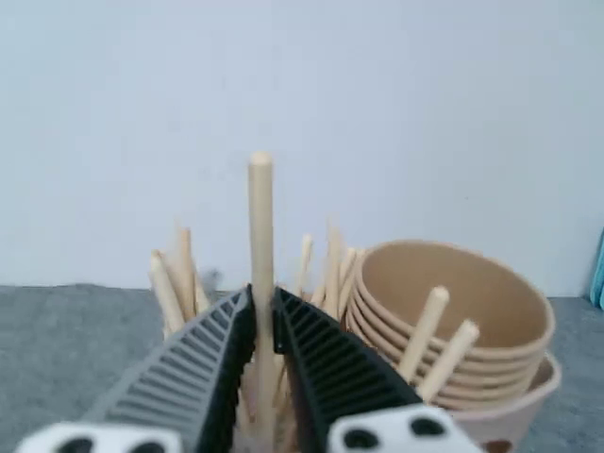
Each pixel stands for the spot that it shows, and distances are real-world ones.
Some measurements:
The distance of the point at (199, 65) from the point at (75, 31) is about 3.7 inches.
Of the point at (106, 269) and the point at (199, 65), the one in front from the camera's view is the point at (199, 65).
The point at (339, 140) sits 16.0 inches from the camera.
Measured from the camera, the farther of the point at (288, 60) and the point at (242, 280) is the point at (242, 280).
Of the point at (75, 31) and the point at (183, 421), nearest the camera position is the point at (183, 421).
